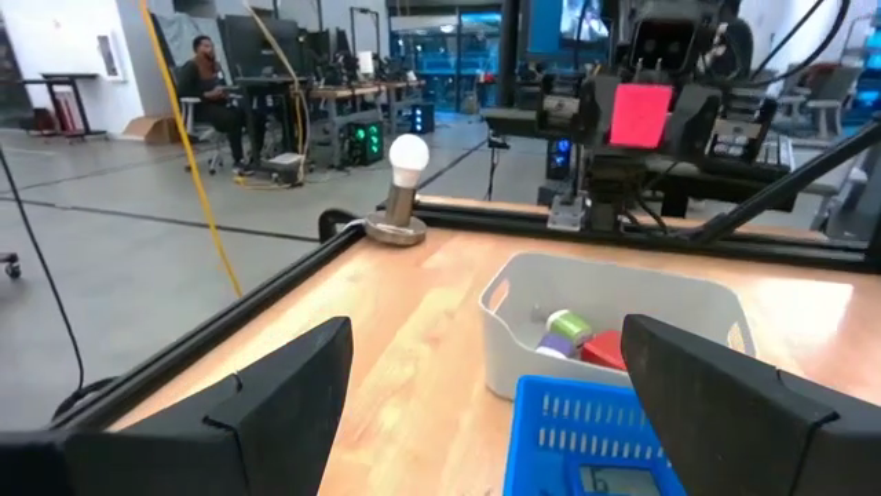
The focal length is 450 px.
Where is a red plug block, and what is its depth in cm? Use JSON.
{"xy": [600, 352], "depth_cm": 37.5}
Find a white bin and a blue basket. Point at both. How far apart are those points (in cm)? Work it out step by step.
White bin: pixel (603, 290), depth ≈ 42.0 cm
Blue basket: pixel (580, 427), depth ≈ 30.1 cm
Difference across the image ≈ 10.2 cm
Depth difference = 42.0 - 30.1 = 11.9 cm
Straight-line distance = sqrt(difference across the image^2 + depth difference^2) = sqrt(10.2^2 + 11.9^2) = 15.7 cm
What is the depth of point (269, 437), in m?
0.07
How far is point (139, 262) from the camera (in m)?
2.58
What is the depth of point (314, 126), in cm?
466.1
